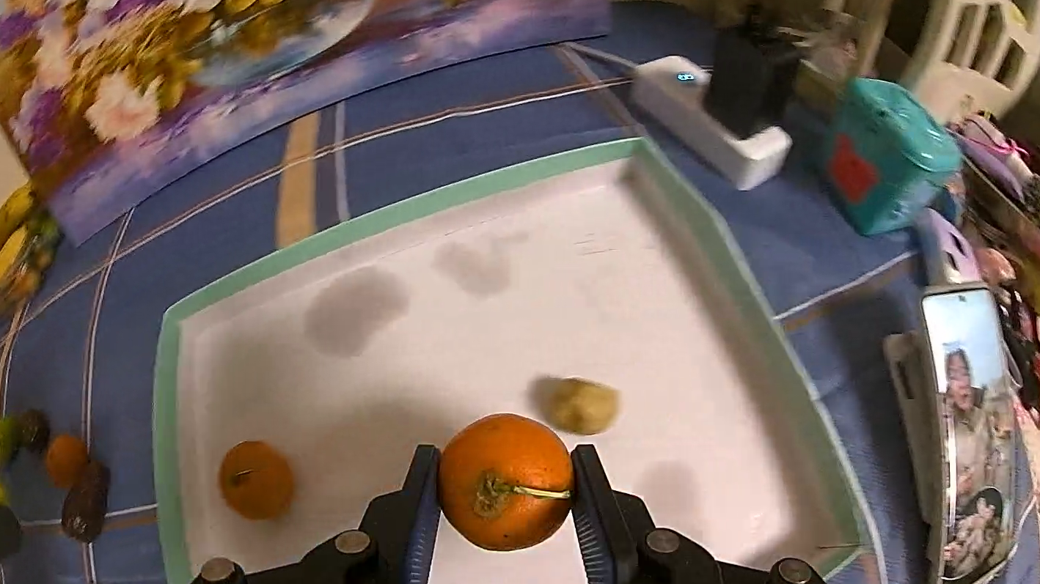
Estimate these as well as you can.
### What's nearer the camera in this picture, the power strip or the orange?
the orange

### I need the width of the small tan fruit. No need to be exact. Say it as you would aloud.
three centimetres

